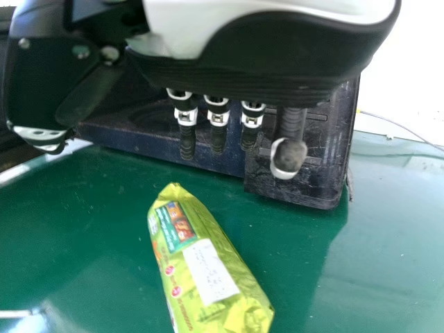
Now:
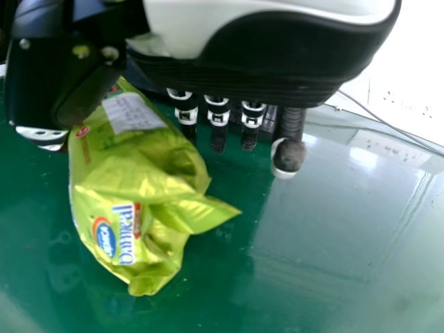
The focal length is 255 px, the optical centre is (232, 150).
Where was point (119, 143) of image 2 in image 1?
[210, 316]
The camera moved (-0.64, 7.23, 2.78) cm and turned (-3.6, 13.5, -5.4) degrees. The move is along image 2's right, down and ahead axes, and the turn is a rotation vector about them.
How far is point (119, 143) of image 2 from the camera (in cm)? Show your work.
Match in image 1: (210, 316)
Lens distortion: too large to triangulate
Depth ≈ 7.6 cm
